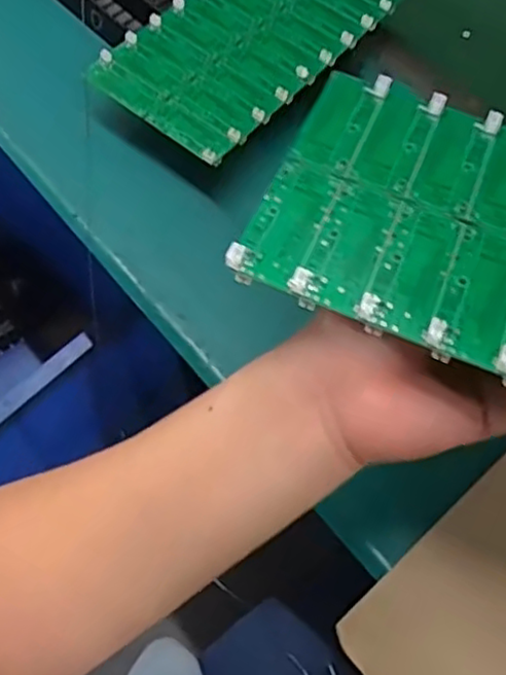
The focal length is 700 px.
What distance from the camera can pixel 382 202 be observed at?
1.000 feet

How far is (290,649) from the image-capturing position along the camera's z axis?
0.529 meters

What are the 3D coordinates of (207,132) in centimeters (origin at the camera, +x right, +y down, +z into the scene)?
(-3.4, -15.0, 51.0)

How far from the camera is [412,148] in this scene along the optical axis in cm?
32.4

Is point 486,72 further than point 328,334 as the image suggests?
Yes

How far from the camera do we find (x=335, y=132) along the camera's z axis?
0.326 m

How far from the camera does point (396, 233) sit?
0.973 ft

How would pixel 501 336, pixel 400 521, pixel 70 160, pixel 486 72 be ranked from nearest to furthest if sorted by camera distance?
pixel 501 336 → pixel 400 521 → pixel 70 160 → pixel 486 72

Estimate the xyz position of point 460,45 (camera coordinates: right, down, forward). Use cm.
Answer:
(18.8, -26.4, 63.9)

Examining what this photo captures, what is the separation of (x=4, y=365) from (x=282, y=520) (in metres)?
0.653

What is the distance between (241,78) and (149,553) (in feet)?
1.206

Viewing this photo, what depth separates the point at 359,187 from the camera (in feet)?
1.011

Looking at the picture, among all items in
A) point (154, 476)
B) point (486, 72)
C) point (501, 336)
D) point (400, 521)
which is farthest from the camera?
point (486, 72)

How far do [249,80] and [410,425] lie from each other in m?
0.339

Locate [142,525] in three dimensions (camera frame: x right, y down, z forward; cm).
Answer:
(-5.0, 8.5, 31.4)

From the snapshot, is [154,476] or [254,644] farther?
[254,644]

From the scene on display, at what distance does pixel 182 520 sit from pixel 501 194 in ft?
0.668

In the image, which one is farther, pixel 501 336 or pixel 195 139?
pixel 195 139

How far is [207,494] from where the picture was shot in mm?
306

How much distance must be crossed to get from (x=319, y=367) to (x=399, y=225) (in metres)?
0.071

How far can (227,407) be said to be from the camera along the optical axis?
309mm

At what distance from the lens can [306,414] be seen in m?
0.292

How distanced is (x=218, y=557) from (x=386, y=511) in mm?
127
